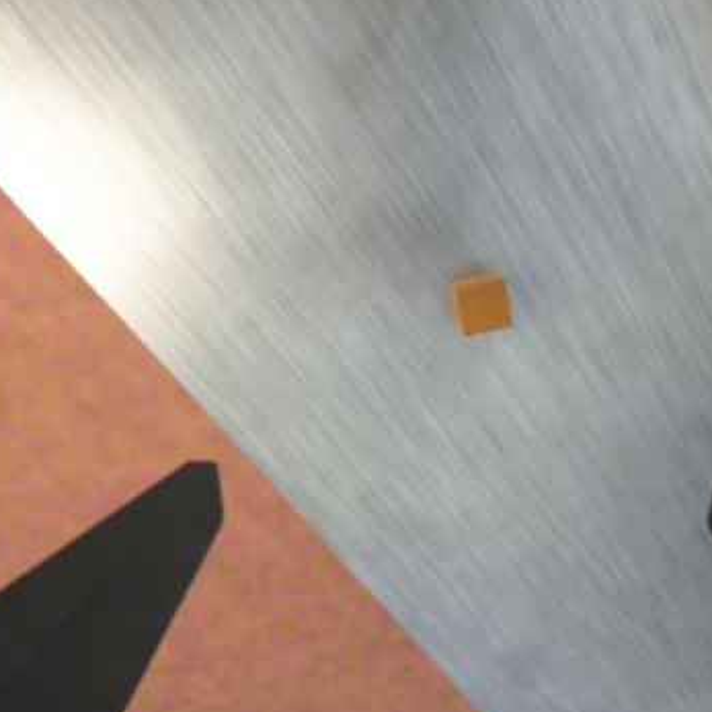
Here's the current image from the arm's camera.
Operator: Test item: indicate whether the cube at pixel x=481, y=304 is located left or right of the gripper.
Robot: Right
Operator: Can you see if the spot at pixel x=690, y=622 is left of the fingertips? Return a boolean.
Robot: False
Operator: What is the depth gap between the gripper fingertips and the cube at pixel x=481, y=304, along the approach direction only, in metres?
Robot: Roughly 0.180 m
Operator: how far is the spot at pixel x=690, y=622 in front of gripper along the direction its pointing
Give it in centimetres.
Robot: Roughly 21.0 cm
